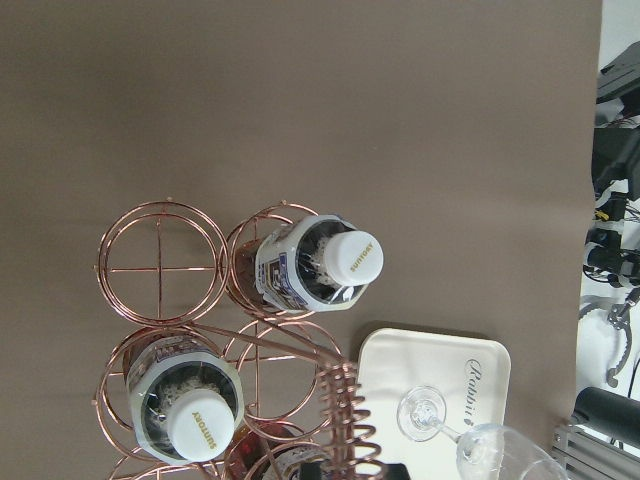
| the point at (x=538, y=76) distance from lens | 68.6 centimetres |
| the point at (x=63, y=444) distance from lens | 49.3 centimetres |
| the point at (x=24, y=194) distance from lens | 47.2 centimetres |
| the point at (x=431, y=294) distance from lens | 64.0 centimetres |
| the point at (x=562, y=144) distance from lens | 70.7 centimetres |
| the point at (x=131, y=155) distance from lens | 50.4 centimetres |
